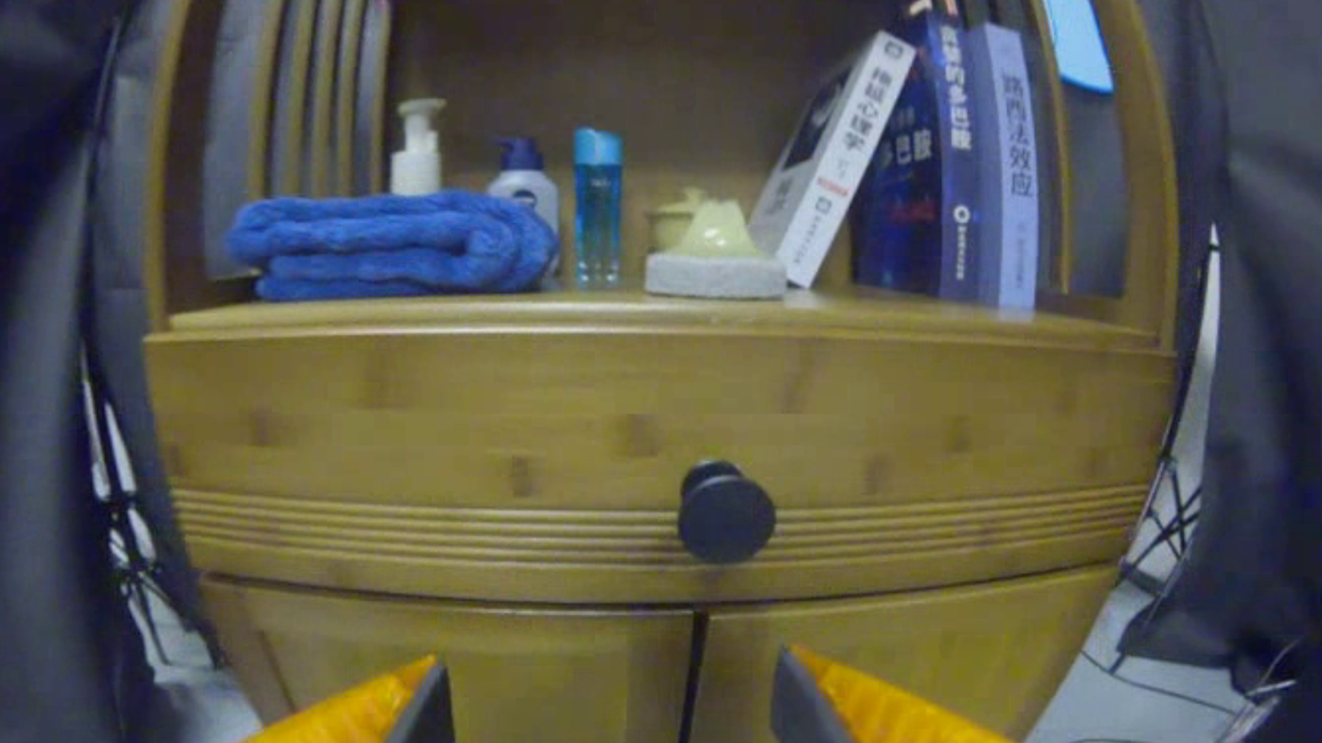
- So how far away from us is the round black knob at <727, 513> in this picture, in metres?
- 0.238 m or so.
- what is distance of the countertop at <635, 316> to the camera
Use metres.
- Looks like 0.261 m.
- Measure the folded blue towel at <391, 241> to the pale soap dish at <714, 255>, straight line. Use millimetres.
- Roughly 162 mm in a straight line.
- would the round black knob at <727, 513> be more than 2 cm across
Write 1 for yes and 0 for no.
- 1
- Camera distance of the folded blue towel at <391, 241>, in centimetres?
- It's roughly 30.2 cm from the lens.
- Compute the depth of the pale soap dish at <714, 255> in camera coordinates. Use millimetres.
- About 300 mm from the camera.
